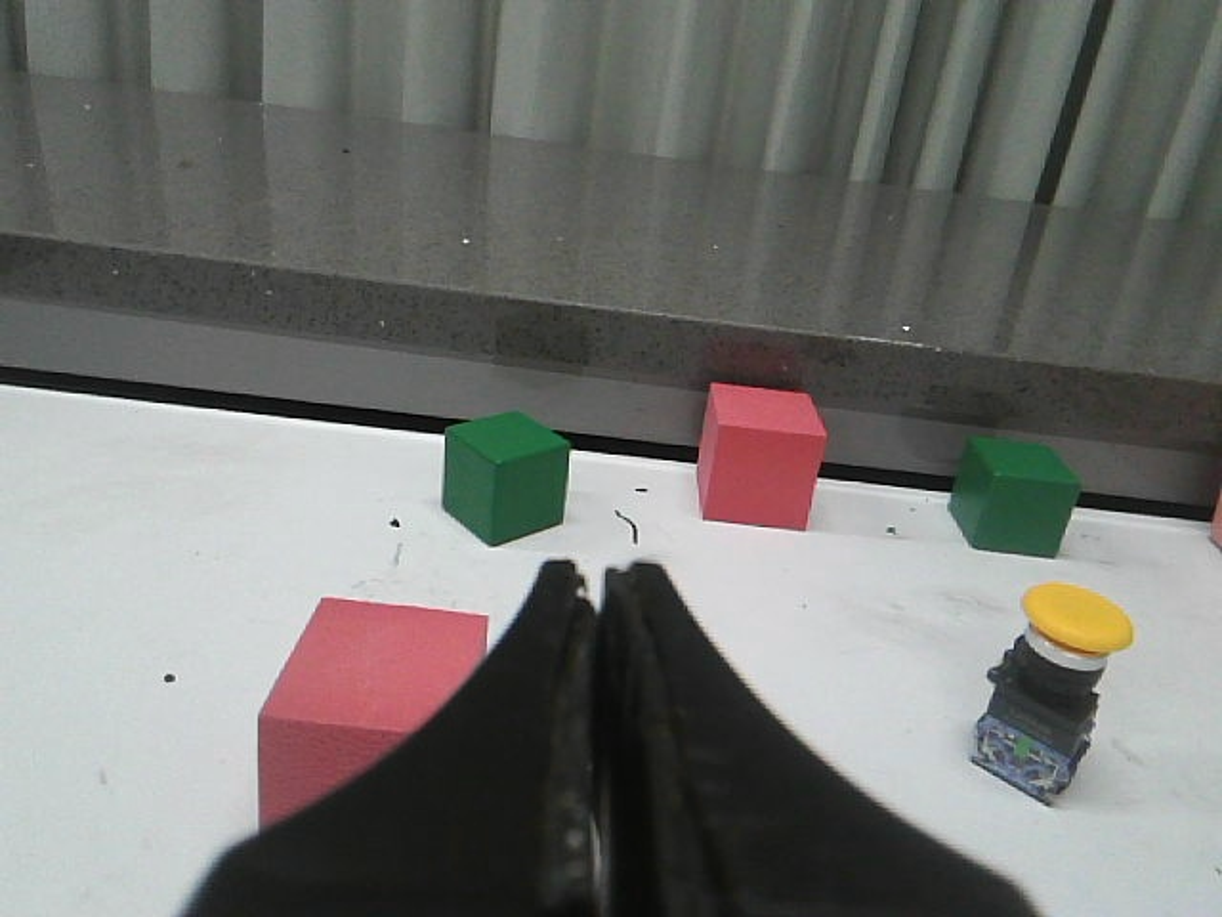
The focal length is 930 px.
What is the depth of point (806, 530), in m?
0.531
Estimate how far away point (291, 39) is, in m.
1.089
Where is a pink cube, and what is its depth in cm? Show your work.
Location: (766, 438)
Edge pixels: (754, 524), (768, 391)
Apparent size = √((768 − 754)² + (524 − 391)²) = 134 px
Actual size ≈ 7.8 cm
Depth = focal length × actual size / apparent size = 930 × 7.8 / 134 = 54.1 cm
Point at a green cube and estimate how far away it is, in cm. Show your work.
Location: (506, 463)
Edge pixels: (503, 542), (509, 414)
Apparent size = √((509 − 503)² + (542 − 414)²) = 128 px
Actual size ≈ 6.9 cm
Depth = focal length × actual size / apparent size = 930 × 6.9 / 128 = 50.1 cm
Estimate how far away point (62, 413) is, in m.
0.555
